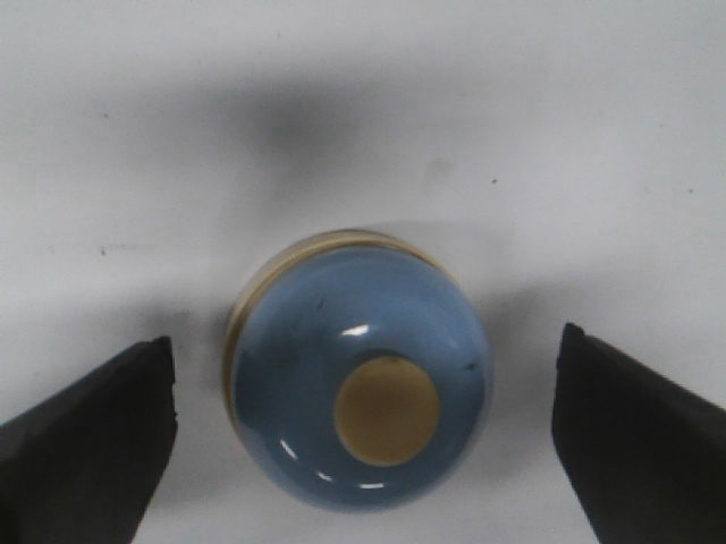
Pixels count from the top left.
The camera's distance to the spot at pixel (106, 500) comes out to 8.7 cm.
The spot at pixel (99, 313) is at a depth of 12.3 cm.
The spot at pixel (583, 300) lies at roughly 14.5 cm from the camera.
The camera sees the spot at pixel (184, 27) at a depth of 12.3 cm.
